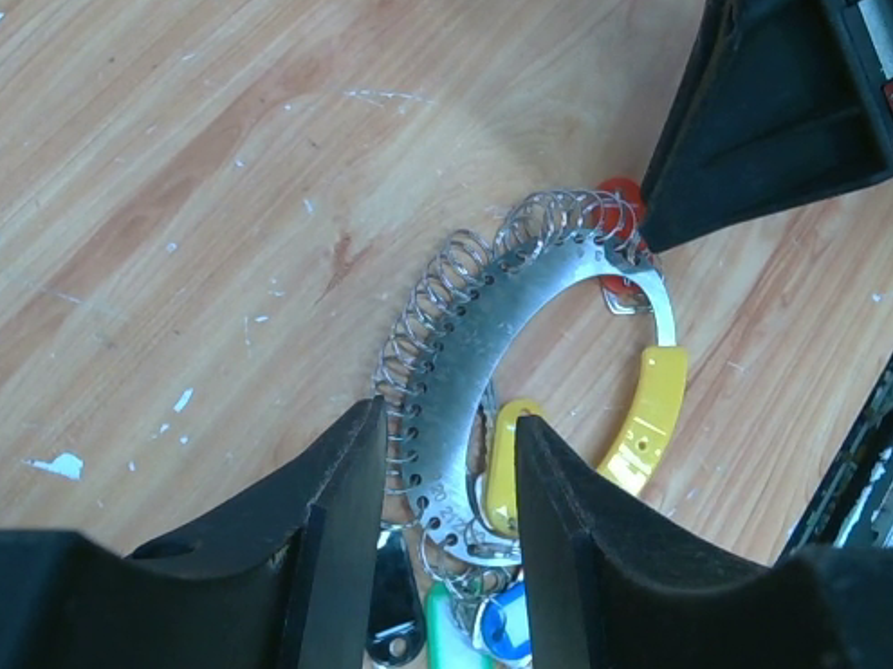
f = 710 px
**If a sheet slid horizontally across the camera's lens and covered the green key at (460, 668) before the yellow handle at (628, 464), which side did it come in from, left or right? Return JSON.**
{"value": "left"}

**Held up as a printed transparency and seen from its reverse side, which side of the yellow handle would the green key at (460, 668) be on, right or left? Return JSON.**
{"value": "right"}

